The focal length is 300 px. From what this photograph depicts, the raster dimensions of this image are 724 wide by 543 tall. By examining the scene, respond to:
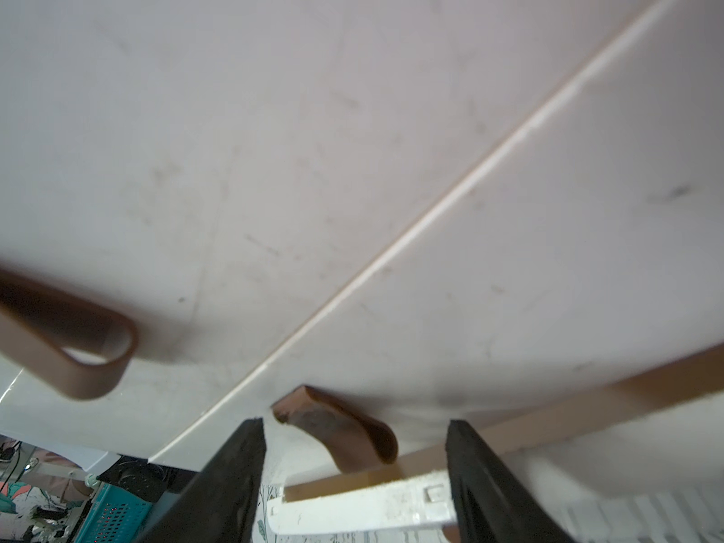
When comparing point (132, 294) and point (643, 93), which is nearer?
point (643, 93)

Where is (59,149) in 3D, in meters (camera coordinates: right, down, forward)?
(-0.043, -0.016, 0.042)

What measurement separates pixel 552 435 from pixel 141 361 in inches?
4.64

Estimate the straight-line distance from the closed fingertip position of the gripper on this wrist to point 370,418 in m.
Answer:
0.008

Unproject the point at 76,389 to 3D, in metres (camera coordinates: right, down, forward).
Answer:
(-0.063, 0.024, 0.066)

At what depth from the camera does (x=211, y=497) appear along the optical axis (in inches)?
2.55

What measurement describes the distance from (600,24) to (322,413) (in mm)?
94

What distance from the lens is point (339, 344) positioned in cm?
7.4

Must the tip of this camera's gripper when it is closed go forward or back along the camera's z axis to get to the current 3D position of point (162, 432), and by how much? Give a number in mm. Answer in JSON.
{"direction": "forward", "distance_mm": 32}

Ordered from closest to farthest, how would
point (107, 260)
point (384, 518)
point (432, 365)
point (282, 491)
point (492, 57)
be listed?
point (492, 57) → point (107, 260) → point (432, 365) → point (384, 518) → point (282, 491)

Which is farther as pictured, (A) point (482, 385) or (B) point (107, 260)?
(A) point (482, 385)

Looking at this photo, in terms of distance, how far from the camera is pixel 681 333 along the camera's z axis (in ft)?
0.22

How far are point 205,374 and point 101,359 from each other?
0.082 feet

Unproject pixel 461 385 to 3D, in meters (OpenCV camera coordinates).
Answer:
(0.028, 0.029, 0.086)

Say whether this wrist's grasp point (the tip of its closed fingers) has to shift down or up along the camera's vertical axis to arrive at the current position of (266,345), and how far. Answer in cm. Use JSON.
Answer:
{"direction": "up", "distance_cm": 3.1}

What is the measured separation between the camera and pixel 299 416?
3.66 inches

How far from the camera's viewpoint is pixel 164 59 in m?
0.04

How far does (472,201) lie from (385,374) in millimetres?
52

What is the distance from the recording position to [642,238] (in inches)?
1.99

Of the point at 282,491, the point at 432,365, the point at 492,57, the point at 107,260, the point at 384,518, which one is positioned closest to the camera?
the point at 492,57

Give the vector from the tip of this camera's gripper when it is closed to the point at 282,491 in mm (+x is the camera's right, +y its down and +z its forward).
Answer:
(-44, 68, 79)

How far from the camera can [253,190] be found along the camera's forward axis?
0.04m

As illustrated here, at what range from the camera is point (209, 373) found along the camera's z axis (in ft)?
0.29

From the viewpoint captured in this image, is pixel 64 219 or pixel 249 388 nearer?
pixel 64 219

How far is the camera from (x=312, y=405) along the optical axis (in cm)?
8.9

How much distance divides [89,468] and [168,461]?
31.7 cm
